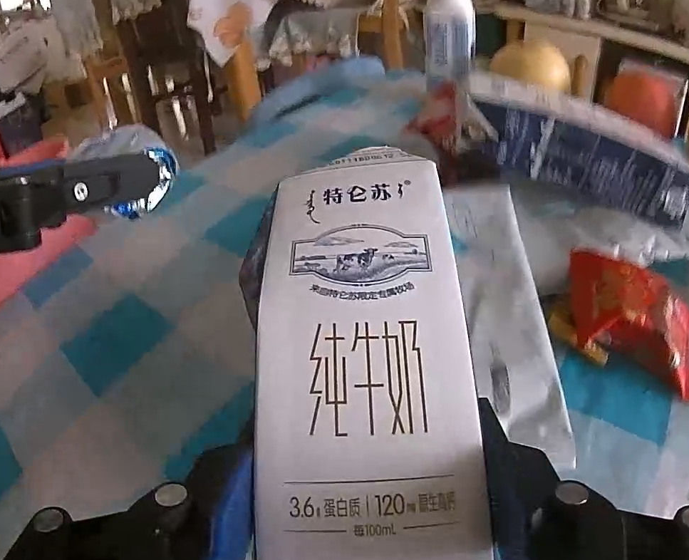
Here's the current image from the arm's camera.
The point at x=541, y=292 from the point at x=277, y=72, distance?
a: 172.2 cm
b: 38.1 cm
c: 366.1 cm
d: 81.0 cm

a

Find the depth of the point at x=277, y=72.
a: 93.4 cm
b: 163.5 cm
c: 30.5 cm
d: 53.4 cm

b

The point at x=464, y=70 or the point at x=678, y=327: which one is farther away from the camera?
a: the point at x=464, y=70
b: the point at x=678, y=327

a

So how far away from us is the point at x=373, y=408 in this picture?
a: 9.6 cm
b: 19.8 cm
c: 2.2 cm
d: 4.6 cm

a

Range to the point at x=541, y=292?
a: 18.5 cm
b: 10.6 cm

a

